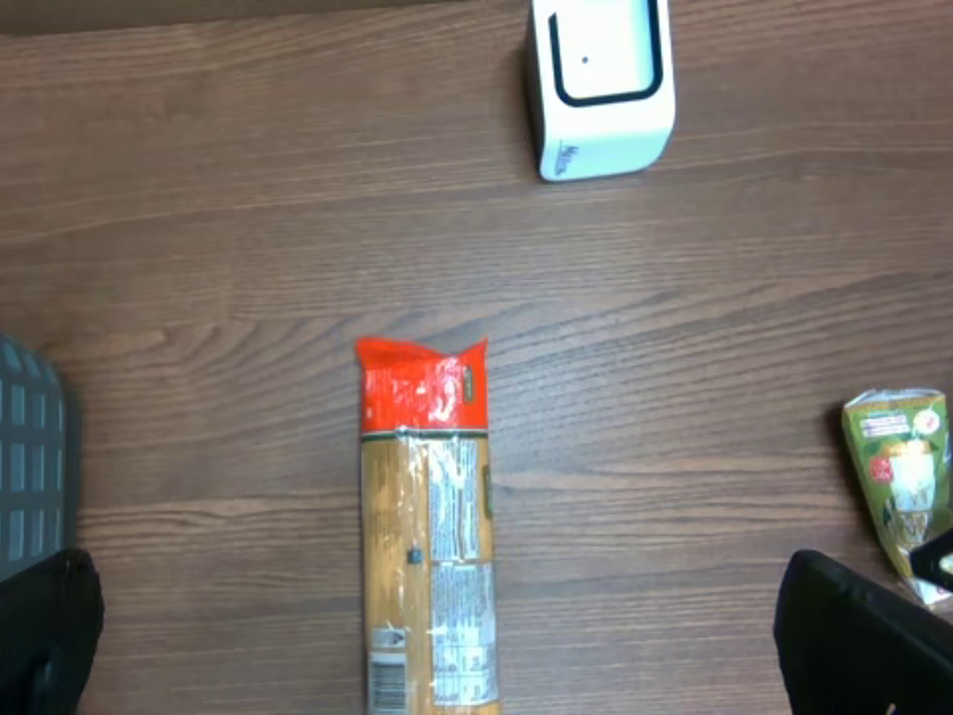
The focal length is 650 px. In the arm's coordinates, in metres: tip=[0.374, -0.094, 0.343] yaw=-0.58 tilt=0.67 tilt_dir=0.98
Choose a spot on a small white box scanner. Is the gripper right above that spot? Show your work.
Small white box scanner: at (598, 40)
Going straight down, the gripper lands at: (422, 523)
Offset right in the picture ≈ 0.113 m
Offset up in the picture ≈ 0.312 m
Picture right, in the arm's axes = (cos(yaw), sin(yaw)) = (cos(-0.58), sin(-0.58)) = (0.836, -0.548)
Picture up, in the arm's axes = (-sin(yaw), cos(yaw)) = (0.548, 0.836)
Move = offset right × picture right + offset up × picture up = 0.113 × (0.836, -0.548) + 0.312 × (0.548, 0.836) = (0.265, 0.199) m
New position = tip + move = (0.374, -0.094) + (0.265, 0.199) = (0.639, 0.105) m
Length of the move = √(0.265² + 0.199²) = 0.331 m
Lined up (within 0.02 m)? 0.331 ≥ 0.02, so no
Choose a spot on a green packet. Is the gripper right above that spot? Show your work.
Green packet: at (894, 418)
Going straight down, the gripper lands at: (422, 523)
Offset right in the picture ≈ 0.308 m
Offset up in the picture ≈ 0.069 m
Picture right, in the arm's axes = (cos(yaw), sin(yaw)) = (cos(-0.58), sin(-0.58)) = (0.836, -0.548)
Picture up, in the arm's axes = (-sin(yaw), cos(yaw)) = (0.548, 0.836)
Move = offset right × picture right + offset up × picture up = 0.308 × (0.836, -0.548) + 0.069 × (0.548, 0.836) = (0.295, -0.111) m
New position = tip + move = (0.374, -0.094) + (0.295, -0.111) = (0.669, -0.205) m
Length of the move = √(0.295² + (-0.111)²) = 0.315 m
Lined up (within 0.02 m)? 0.315 ≥ 0.02, so no
